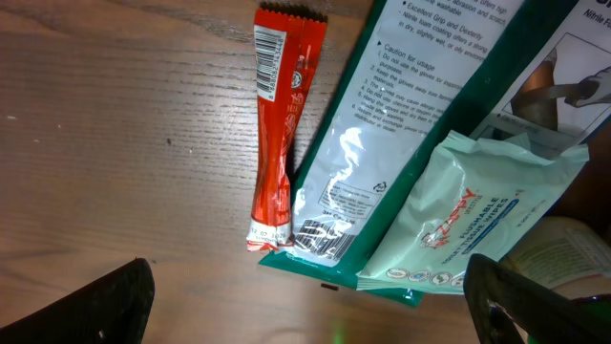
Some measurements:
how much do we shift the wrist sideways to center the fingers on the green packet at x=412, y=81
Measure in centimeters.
Should be 5 centimeters to the right.

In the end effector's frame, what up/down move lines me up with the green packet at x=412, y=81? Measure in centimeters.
Go 5 centimeters up.

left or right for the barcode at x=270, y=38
I'm going with left.

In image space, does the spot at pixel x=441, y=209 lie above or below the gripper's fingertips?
In the image, the spot at pixel x=441, y=209 is above the gripper's fingertips.

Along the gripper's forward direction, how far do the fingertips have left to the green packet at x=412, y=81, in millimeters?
Still 80 millimeters.

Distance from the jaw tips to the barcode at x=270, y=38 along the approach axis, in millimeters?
The barcode at x=270, y=38: 90 millimeters.

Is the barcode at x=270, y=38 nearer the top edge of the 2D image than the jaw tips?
Yes.

